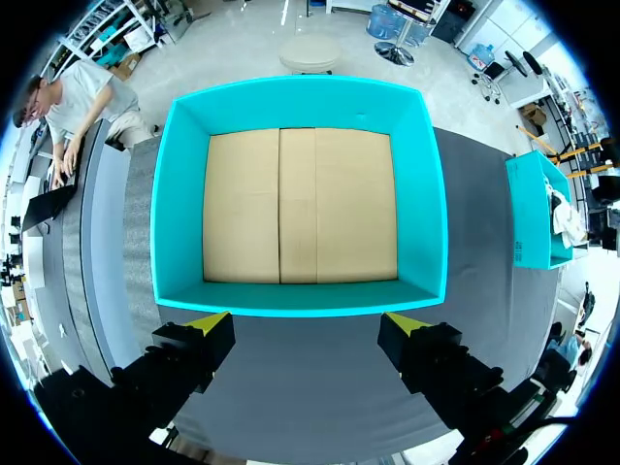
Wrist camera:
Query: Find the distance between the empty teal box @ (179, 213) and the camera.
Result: Roughly 0.265 m from the viewpoint.
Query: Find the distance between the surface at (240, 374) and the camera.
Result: Roughly 0.336 m from the viewpoint.
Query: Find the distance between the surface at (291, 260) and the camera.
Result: Roughly 0.342 m from the viewpoint.
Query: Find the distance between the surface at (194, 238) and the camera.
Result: Roughly 0.311 m from the viewpoint.
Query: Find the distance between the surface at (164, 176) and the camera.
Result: Roughly 0.222 m from the viewpoint.
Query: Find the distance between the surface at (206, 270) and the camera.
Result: Roughly 0.337 m from the viewpoint.
